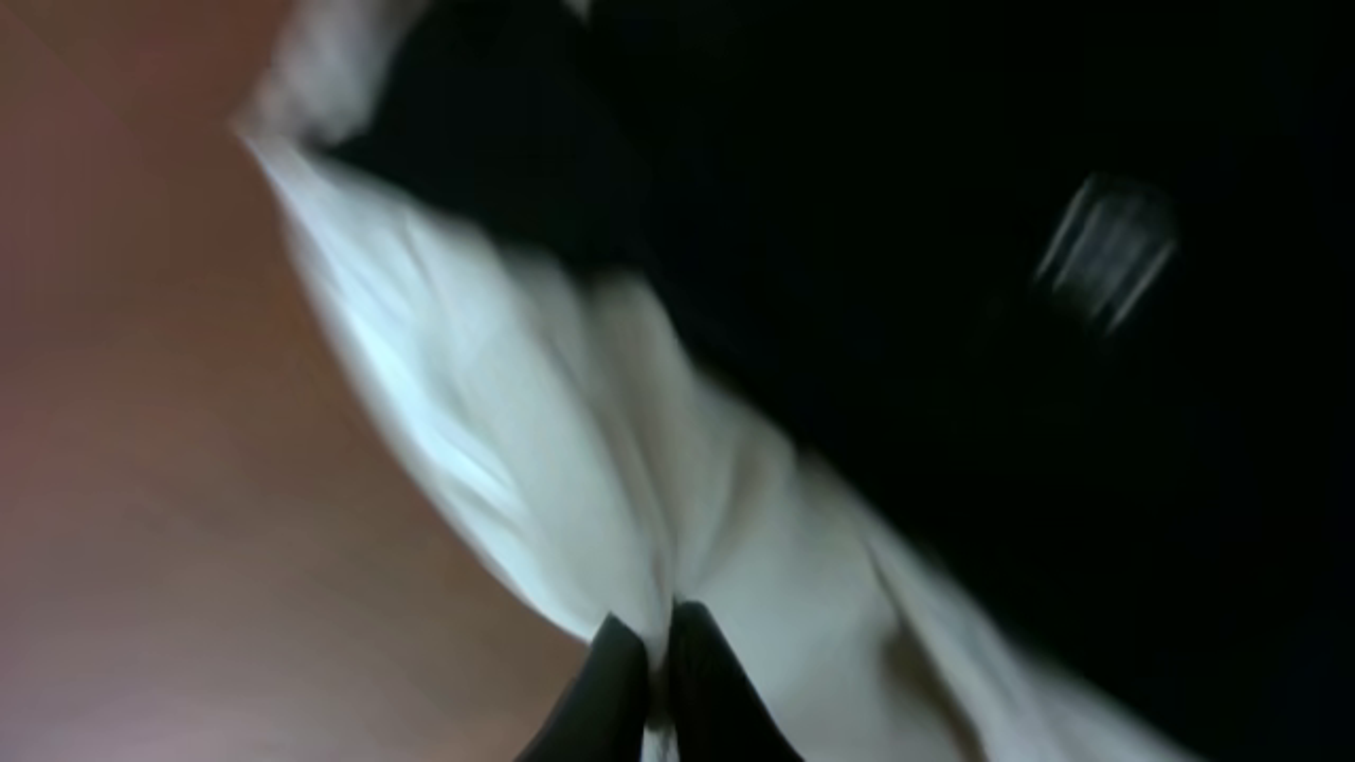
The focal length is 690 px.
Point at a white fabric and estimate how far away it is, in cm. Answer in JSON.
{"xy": [619, 485], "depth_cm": 17.8}
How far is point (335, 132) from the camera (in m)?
0.22
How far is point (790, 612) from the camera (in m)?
0.17
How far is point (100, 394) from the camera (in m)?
0.21
